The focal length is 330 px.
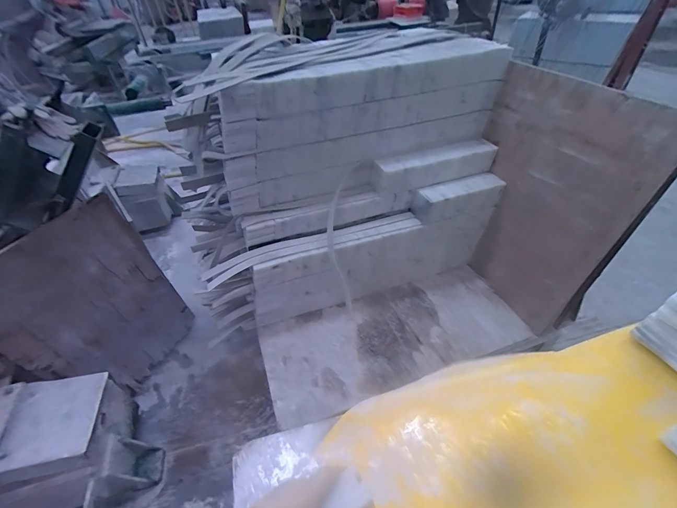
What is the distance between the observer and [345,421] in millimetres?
530

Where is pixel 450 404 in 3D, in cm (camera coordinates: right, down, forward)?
(18.0, 24.3, 52.9)

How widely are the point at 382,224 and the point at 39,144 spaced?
108.6cm

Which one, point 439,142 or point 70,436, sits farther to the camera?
point 439,142

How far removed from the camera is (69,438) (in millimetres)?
959

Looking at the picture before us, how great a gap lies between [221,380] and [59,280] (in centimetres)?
70.9

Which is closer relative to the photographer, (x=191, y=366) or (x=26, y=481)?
(x=26, y=481)

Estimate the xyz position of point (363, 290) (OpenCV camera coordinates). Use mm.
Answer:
(104, 154, 1368)

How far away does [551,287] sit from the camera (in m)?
1.157

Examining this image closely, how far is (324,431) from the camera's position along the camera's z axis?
52.8 centimetres

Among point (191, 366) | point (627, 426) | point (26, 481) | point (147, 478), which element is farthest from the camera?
point (191, 366)

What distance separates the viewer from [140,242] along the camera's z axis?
4.432ft

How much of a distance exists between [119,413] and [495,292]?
1524 mm

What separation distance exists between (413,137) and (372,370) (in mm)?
871

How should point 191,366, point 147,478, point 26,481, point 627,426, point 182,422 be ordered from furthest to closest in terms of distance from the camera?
point 191,366 > point 182,422 > point 147,478 > point 26,481 > point 627,426

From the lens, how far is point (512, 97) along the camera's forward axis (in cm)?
119.7

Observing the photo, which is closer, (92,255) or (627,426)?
(627,426)

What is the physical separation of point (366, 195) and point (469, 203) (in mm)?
398

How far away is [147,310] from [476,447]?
1339mm

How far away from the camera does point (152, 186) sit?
2.125 metres

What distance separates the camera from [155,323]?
1.433 metres

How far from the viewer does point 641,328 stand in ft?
1.894

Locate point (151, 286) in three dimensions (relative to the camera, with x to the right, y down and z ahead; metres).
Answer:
(-0.805, 0.141, 1.411)
